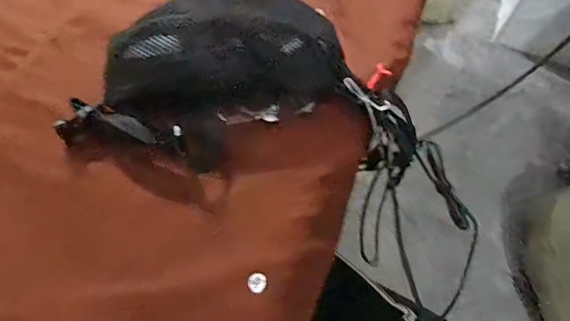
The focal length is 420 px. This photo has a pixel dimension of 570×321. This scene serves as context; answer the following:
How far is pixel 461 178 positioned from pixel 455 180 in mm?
20

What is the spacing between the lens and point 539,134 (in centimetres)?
143.4

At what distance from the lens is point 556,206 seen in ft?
3.87

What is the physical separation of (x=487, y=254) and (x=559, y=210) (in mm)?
231

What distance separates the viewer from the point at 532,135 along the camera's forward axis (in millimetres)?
1433

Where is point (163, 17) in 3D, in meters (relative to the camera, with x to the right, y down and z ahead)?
(-0.130, -0.154, 0.447)

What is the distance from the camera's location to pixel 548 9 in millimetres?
1469

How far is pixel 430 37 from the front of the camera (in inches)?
61.95

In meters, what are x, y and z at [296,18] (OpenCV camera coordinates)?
(0.013, -0.159, 0.467)

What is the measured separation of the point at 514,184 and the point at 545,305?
35.4cm

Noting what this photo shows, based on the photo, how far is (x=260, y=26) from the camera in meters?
0.46

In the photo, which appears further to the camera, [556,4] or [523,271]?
[556,4]

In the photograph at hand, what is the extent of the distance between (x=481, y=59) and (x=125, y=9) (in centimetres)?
143.7

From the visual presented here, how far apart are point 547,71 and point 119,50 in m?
1.54

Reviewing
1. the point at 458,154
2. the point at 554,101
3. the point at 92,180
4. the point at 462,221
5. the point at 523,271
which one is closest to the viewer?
the point at 92,180

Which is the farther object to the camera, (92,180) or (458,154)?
(458,154)

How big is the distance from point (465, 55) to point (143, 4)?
1375mm

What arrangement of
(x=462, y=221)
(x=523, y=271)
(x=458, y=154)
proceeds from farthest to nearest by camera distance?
(x=458, y=154), (x=523, y=271), (x=462, y=221)

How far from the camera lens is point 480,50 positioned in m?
1.60

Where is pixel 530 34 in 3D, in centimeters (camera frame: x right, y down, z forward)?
(90.9, -46.6, 154.7)

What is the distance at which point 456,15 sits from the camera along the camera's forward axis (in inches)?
62.45

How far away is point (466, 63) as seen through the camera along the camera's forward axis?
5.226ft

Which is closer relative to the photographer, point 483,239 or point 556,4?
point 483,239
